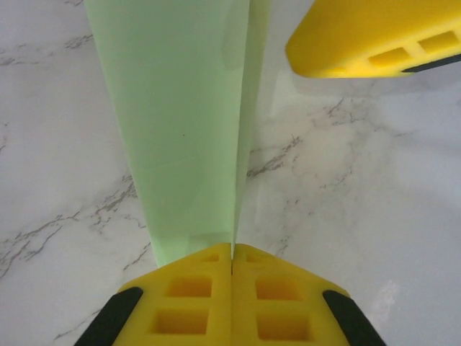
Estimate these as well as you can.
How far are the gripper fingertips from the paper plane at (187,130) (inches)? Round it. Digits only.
2
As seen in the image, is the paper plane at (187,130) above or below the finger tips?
above
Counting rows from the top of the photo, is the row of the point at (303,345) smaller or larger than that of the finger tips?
larger
